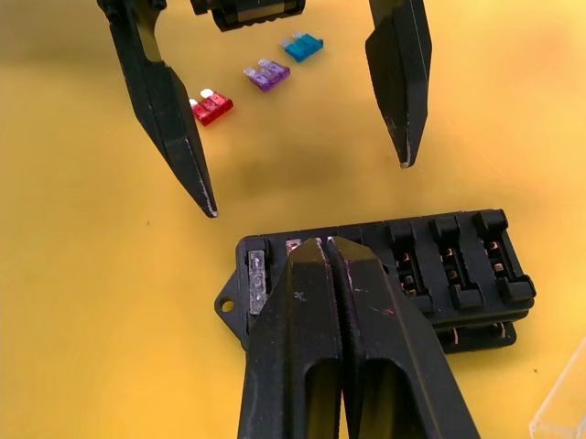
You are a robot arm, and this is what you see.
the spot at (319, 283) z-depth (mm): 70
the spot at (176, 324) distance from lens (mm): 130
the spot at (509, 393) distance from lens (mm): 119
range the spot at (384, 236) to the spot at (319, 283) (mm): 64
